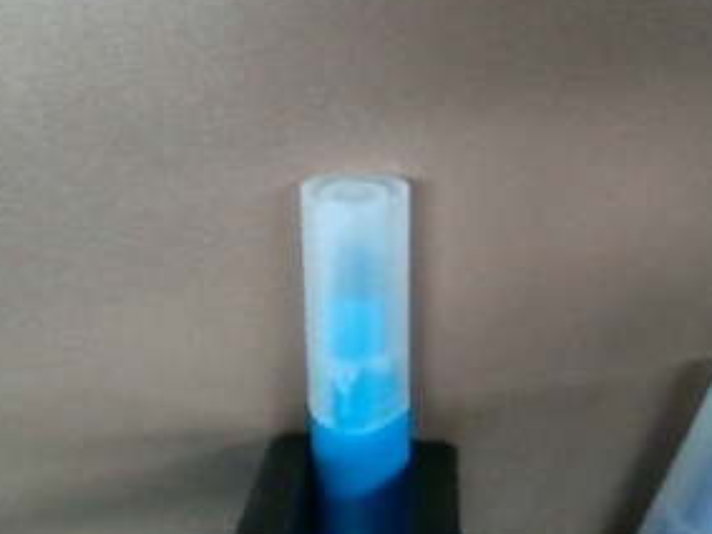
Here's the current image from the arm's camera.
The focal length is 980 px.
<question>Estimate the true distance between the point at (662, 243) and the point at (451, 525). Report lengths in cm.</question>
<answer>5.1</answer>
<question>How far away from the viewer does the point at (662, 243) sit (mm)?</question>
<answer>143</answer>
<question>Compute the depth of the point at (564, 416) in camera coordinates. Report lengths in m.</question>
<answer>0.155</answer>
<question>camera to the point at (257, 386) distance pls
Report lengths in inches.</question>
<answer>6.3</answer>
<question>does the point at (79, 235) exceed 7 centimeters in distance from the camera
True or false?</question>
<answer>true</answer>
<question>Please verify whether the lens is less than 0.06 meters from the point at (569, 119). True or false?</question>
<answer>false</answer>
